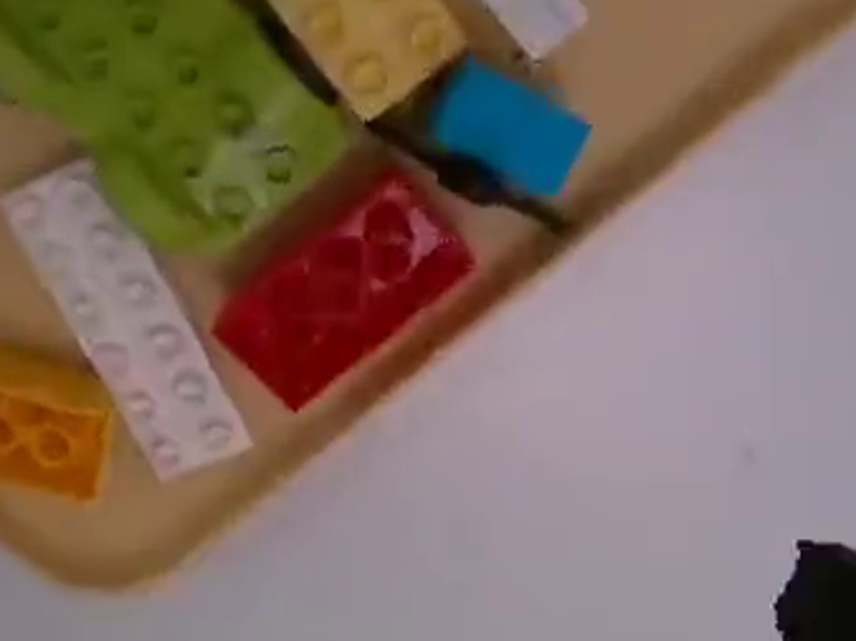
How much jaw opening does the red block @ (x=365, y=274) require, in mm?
around 34 mm
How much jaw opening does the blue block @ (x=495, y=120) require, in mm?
around 20 mm
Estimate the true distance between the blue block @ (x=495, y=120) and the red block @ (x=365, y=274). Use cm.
around 5.3 cm
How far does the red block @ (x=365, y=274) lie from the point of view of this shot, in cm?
around 25.2 cm
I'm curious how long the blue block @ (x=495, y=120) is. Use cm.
around 3.5 cm
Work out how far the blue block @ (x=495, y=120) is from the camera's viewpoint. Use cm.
around 22.5 cm
